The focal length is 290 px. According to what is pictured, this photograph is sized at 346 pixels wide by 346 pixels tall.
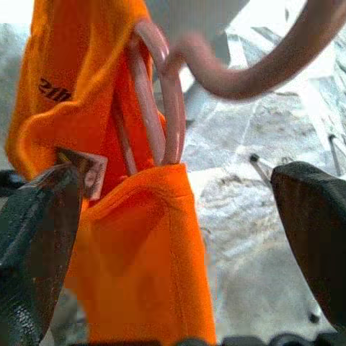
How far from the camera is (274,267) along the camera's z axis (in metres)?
0.964

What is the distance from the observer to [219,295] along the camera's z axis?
869 mm

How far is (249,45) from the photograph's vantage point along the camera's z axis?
125.8 centimetres

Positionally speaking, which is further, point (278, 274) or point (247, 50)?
point (247, 50)

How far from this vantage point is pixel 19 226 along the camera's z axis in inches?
2.48

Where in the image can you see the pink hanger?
(163, 101)

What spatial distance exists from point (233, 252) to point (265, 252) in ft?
0.404

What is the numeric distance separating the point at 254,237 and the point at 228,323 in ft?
0.914

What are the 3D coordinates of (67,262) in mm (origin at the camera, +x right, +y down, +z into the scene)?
(-31, 26, 86)

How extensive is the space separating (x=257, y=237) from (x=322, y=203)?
95.7 cm

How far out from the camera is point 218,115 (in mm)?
1068

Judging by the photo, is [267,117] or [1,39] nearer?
[1,39]

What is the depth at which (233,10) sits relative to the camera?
24.12 inches

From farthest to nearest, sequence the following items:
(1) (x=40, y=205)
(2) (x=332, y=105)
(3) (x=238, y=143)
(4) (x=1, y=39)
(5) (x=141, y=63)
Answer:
(2) (x=332, y=105) → (3) (x=238, y=143) → (4) (x=1, y=39) → (5) (x=141, y=63) → (1) (x=40, y=205)

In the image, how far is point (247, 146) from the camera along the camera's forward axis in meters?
1.076

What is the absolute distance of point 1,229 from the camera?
2.50 inches

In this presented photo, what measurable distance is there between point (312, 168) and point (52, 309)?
85mm

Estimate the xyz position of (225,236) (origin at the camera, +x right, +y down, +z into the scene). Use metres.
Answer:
(0.165, 0.200, 0.933)
